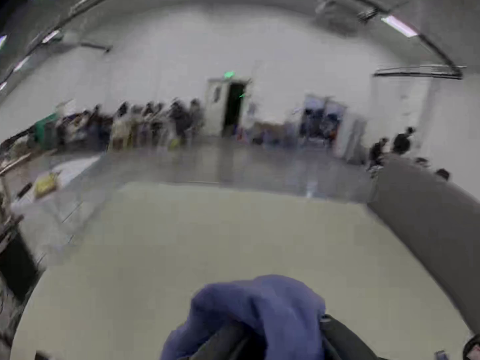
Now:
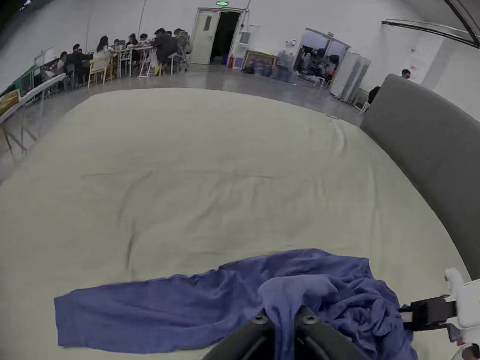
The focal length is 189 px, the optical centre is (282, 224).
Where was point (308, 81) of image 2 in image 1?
[312, 144]
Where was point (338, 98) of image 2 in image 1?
[342, 158]
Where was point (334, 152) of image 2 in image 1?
[348, 249]
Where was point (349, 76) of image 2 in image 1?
[350, 135]
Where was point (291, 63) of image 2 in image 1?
[296, 131]
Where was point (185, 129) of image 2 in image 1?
[231, 245]
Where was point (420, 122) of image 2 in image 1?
[417, 200]
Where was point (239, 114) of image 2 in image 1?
[269, 222]
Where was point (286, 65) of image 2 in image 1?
[292, 133]
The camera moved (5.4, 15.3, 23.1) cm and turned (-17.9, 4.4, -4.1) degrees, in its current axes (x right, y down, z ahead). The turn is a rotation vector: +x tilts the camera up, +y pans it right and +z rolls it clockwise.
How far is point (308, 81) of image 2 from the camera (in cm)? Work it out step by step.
Match in image 1: (312, 144)
Lens distortion: too large to triangulate
Depth: about 596.5 cm
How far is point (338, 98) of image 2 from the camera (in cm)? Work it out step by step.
Match in image 1: (342, 158)
Lens distortion: too large to triangulate
Depth: about 538.0 cm
